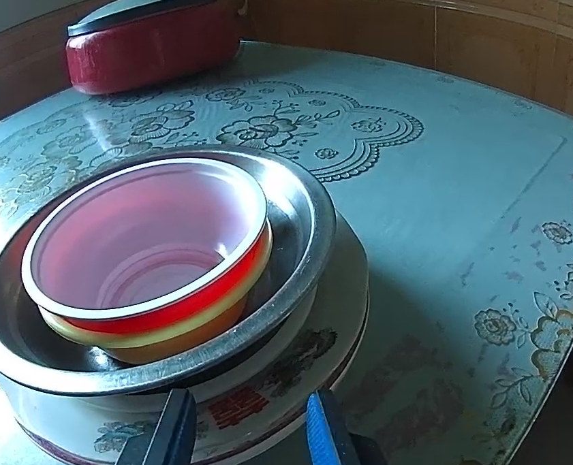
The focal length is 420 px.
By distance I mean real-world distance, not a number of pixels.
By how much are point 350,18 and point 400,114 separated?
44.57 inches

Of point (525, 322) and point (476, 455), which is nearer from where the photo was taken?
point (476, 455)

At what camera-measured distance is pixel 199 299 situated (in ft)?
0.52

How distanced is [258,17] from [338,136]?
152.6cm

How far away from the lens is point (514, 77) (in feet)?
3.56

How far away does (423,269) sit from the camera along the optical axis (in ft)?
0.89

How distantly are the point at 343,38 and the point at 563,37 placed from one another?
32.41 inches

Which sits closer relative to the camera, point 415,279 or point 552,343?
point 552,343

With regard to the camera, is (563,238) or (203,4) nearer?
(563,238)

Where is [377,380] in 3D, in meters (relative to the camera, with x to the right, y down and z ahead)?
(0.049, 0.077, 0.208)

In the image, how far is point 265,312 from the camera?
15.2cm

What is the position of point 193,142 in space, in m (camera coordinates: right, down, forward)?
(-0.107, -0.106, 0.473)

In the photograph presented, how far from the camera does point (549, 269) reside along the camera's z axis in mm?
259

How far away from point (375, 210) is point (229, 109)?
29.7 centimetres

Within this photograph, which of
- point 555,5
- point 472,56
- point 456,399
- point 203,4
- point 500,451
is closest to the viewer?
point 500,451

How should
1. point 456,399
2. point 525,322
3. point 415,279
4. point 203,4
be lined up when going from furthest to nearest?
point 203,4, point 415,279, point 525,322, point 456,399

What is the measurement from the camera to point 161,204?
0.24m

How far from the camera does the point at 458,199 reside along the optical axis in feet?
1.09

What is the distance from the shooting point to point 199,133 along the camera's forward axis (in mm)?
494

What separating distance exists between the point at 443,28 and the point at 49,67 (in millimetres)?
1328

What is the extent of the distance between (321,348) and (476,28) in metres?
1.28

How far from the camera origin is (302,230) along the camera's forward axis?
20.8 centimetres

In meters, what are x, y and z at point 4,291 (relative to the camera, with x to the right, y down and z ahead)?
(-0.156, 0.028, 0.192)
